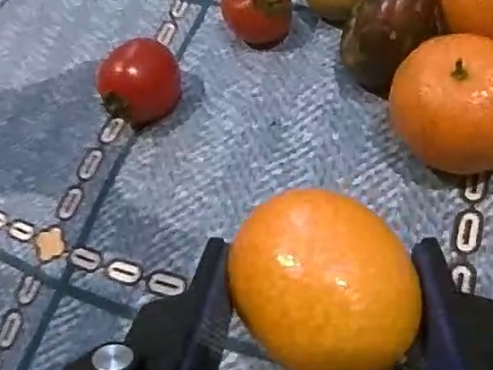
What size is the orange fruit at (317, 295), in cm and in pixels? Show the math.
Real size ≈ 3.5 cm
Edges: (265, 348), (387, 226)
Size in pixels = √((387 − 265)² + (348 − 226)²) = 173 px
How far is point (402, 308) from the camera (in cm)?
9.9
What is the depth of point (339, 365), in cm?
9.7
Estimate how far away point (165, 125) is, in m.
0.189
